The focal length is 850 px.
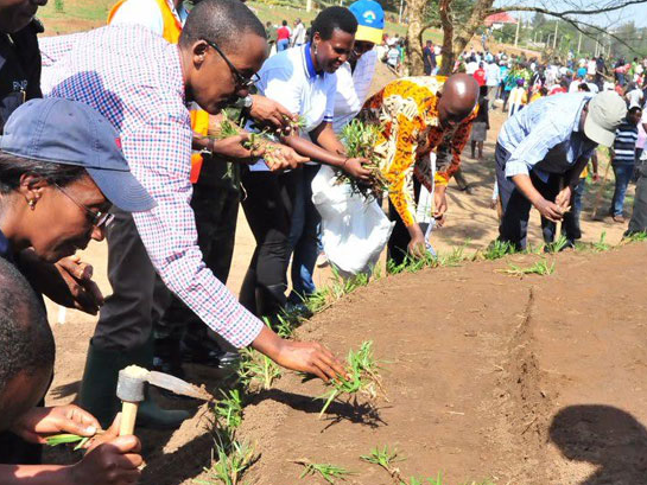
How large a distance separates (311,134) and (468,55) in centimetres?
2555

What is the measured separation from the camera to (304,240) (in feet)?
19.5

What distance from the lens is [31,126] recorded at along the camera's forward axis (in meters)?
2.26

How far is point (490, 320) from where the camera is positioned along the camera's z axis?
4353 millimetres

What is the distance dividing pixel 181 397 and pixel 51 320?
1.79 meters

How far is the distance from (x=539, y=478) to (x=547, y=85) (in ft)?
65.6

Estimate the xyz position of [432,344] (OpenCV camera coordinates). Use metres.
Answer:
(0.51, 0.48, 4.11)

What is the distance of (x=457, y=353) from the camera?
400 cm

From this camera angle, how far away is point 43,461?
407cm

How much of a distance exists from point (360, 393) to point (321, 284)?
371 cm

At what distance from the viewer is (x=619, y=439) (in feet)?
10.0

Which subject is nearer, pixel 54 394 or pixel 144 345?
pixel 144 345

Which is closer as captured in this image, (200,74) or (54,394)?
(200,74)

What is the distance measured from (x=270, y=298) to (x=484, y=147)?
47.4ft

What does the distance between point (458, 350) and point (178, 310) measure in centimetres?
166

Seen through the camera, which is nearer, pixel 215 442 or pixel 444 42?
pixel 215 442

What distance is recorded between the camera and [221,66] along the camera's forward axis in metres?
3.32

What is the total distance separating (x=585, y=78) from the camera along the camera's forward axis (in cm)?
1966

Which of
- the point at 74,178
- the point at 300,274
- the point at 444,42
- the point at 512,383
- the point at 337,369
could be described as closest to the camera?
the point at 74,178

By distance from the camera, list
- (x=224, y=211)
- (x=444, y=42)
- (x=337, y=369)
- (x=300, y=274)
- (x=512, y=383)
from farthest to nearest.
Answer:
(x=444, y=42) > (x=300, y=274) > (x=224, y=211) > (x=512, y=383) > (x=337, y=369)

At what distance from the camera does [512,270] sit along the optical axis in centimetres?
515

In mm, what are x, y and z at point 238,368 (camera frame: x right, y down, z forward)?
(-455, 666, 4509)

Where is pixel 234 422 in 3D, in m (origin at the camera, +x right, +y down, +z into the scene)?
(-0.40, 0.81, 3.81)
